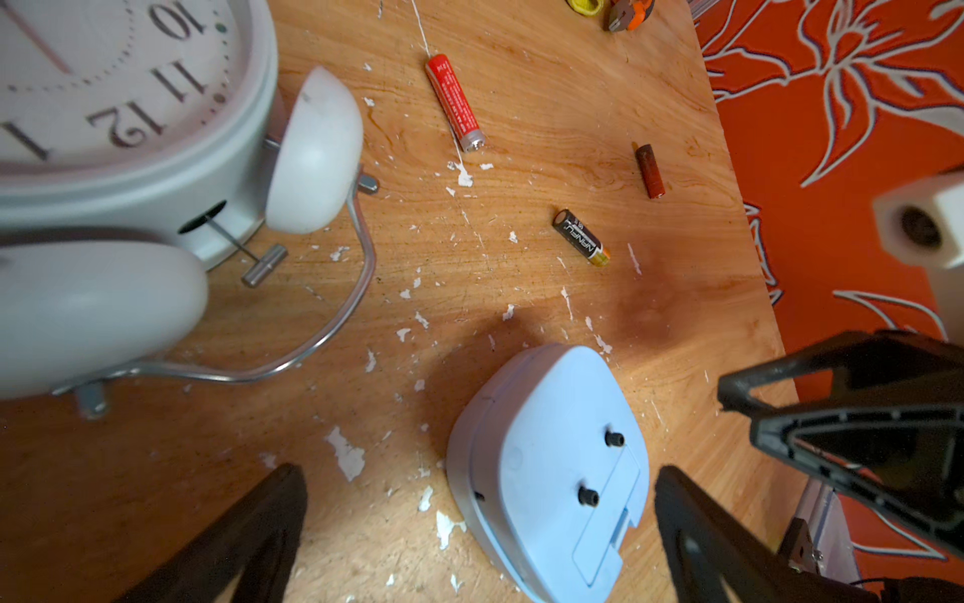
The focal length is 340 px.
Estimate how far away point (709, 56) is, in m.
0.615
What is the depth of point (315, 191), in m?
0.096
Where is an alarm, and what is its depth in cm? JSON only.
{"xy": [152, 156], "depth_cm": 7.3}
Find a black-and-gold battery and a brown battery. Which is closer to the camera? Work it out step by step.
Black-and-gold battery: pixel (567, 222), depth ≈ 22.3 cm
Brown battery: pixel (644, 154), depth ≈ 32.7 cm
Compare the depths: 22.3 < 32.7
Answer: black-and-gold battery
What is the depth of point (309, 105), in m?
0.089
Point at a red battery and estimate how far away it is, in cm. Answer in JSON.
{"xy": [440, 70], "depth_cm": 18.2}
